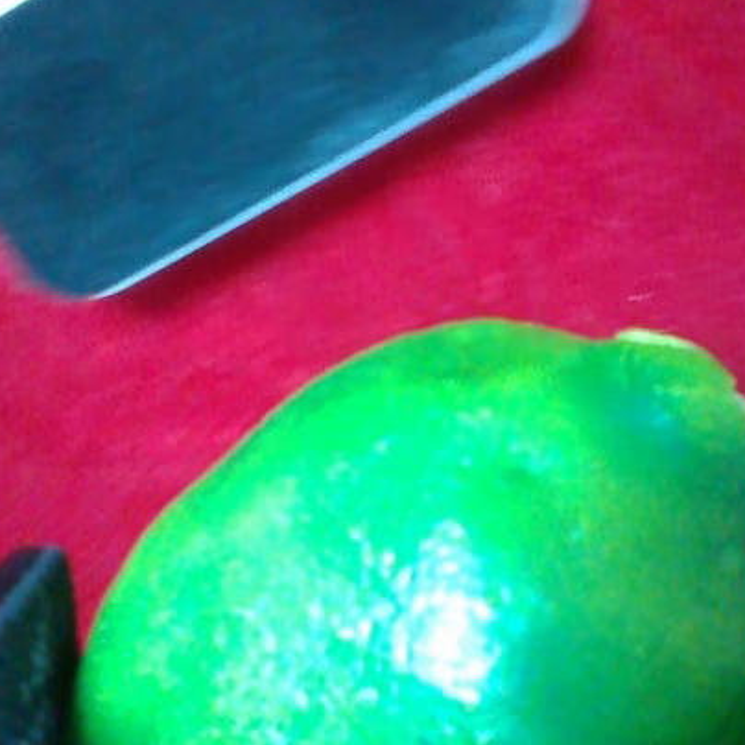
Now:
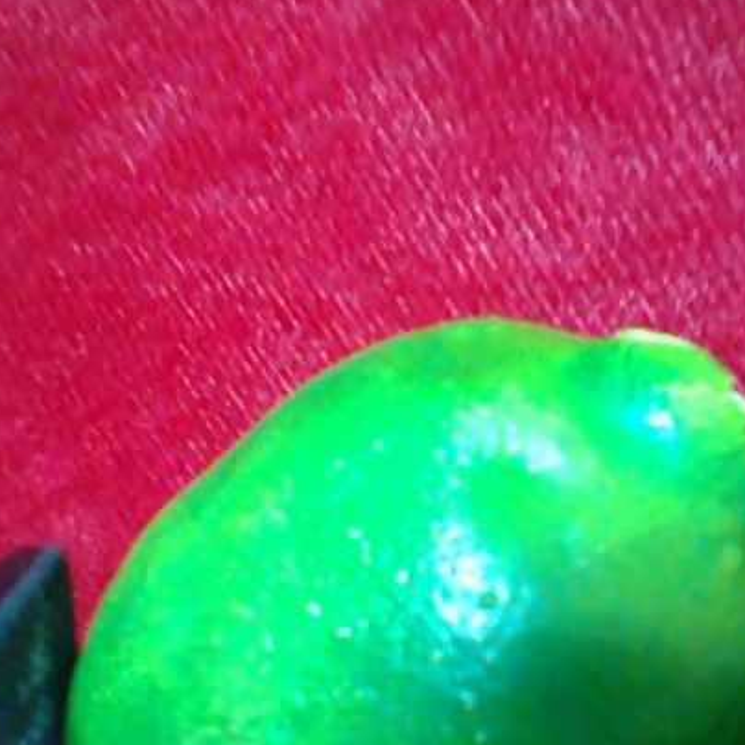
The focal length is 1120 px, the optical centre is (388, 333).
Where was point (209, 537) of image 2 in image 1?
moved
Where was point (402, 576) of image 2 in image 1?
moved
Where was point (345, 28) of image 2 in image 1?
out of view
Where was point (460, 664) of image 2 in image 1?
moved
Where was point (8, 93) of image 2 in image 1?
out of view
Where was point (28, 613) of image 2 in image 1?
on the gripper
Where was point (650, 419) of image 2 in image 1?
moved
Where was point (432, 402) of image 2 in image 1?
moved
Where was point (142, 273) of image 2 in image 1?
out of view
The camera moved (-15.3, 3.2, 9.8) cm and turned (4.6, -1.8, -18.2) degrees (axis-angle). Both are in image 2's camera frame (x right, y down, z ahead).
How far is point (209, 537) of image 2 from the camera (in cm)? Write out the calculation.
Match in image 1: it moved, so can't triangulate
Depth by eye ≈ 8.8 cm
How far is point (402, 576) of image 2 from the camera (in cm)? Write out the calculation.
Match in image 1: it moved, so can't triangulate
Depth by eye ≈ 8.0 cm
